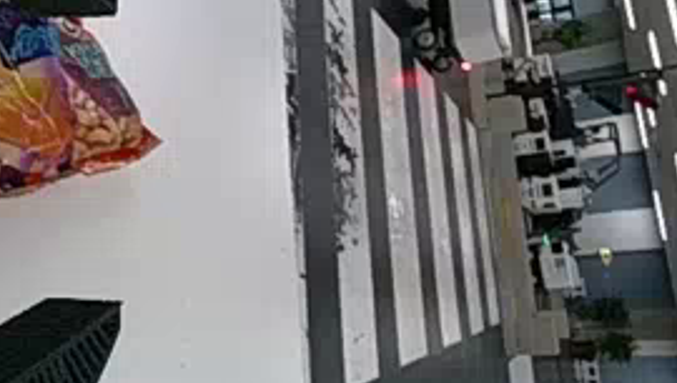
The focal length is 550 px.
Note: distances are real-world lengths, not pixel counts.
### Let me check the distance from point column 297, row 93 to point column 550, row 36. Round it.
13.1 metres

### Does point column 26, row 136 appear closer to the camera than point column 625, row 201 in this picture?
yes

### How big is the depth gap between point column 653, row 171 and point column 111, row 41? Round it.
12.1 metres

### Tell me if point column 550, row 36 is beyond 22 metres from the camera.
no

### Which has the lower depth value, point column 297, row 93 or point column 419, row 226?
point column 297, row 93

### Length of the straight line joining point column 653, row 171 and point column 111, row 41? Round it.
14.2 metres

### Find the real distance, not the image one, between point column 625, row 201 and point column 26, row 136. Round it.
14.9 metres

